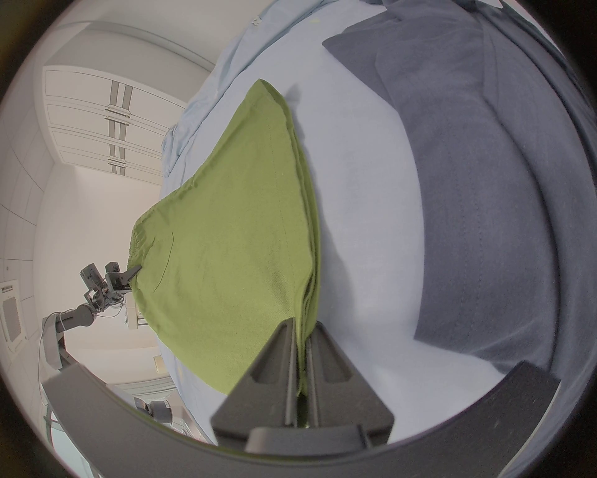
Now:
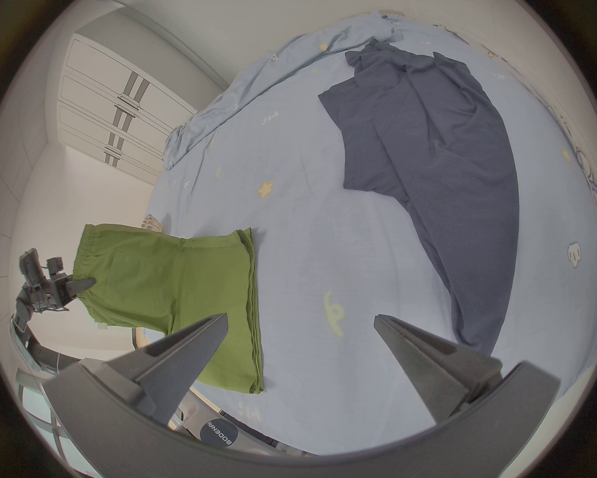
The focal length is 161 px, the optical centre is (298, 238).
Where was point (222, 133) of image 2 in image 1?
[203, 131]
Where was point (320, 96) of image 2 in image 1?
[326, 43]
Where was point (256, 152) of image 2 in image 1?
hidden
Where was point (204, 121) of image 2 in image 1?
[188, 118]
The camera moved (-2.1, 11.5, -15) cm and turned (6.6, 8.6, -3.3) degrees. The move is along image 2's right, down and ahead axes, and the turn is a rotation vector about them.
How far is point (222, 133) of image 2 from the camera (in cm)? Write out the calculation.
In image 1: (203, 131)
Lens distortion: too large to triangulate
Depth ~ 49.7 cm
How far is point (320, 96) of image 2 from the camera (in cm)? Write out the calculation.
In image 1: (326, 43)
Lens distortion: too large to triangulate
Depth ~ 28.4 cm
